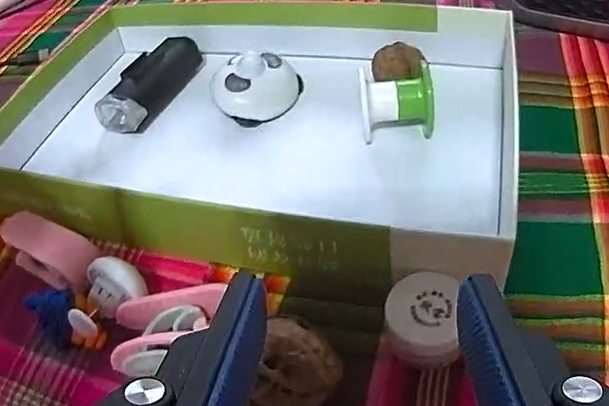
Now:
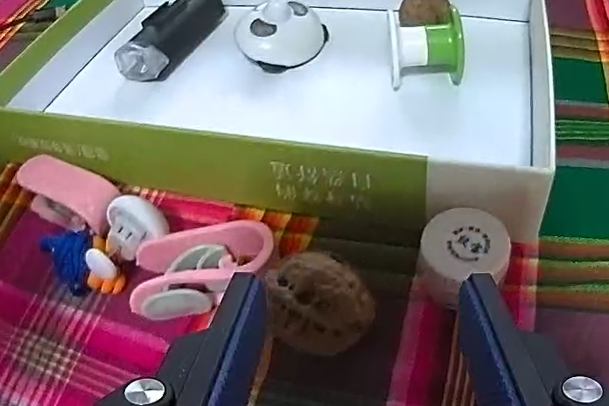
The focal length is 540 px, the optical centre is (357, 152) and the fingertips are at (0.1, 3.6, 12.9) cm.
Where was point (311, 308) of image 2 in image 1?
[278, 373]
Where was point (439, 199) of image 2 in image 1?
[404, 265]
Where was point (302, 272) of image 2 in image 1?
[270, 339]
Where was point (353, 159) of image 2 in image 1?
[320, 227]
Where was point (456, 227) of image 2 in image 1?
[419, 292]
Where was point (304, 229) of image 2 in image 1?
[275, 288]
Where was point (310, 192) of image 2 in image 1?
[280, 255]
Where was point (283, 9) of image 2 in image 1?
[257, 63]
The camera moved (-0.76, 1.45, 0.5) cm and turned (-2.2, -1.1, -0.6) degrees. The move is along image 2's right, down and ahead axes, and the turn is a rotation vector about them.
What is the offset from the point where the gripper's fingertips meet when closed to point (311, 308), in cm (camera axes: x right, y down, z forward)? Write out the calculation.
Same point in image 1: (278, 373)
Lens distortion: too large to triangulate
Depth by eye ~ 13.5 cm
Right of the camera = (x - centre x) * depth / focal length = (311 - 357) * 13.5 / 540 = -1.1 cm
Down from the camera = (y - centre y) * depth / focal length = (308 - 152) * 13.5 / 540 = 3.9 cm
From the fingertips = (right, down, depth) - fingertips = (-1.1, 3.9, 13.5) - (0.1, 3.6, 12.9) = (-1.2, 0.3, 0.6) cm
Is that point where the fingertips would close? yes
